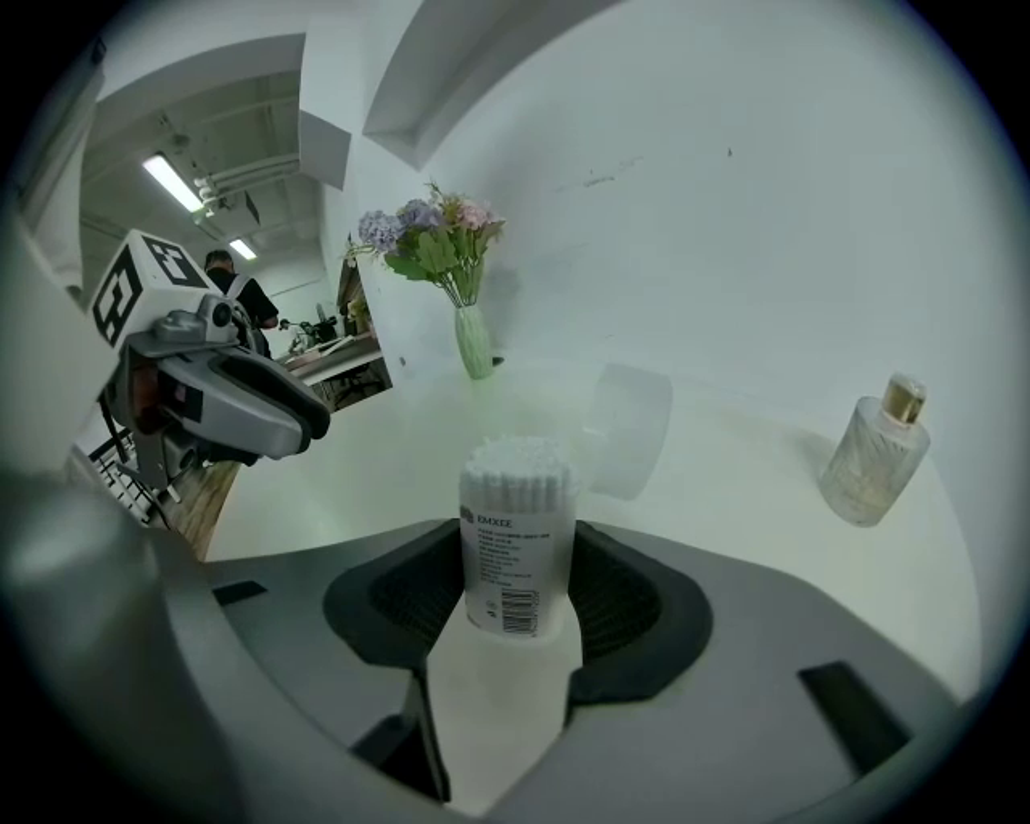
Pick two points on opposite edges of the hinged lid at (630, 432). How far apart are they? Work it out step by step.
Real size ≈ 8.6 cm
Opposite edges: (584, 420), (663, 442)
Size in pixels = √((663 − 584)² + (442 − 420)²) = 82 px
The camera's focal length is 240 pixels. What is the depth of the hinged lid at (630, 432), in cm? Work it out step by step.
Distance from the camera = focal length × real size / size in pixels = 240 × 8.6 / 82 = 25.2 cm
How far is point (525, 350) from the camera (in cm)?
52.3
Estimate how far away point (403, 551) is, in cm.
6.4
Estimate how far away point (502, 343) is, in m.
0.579
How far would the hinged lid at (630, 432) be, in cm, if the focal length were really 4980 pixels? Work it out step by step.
Distance from the camera = focal length × real size / size in pixels = 4980 × 8.6 / 82 = 522.3 cm
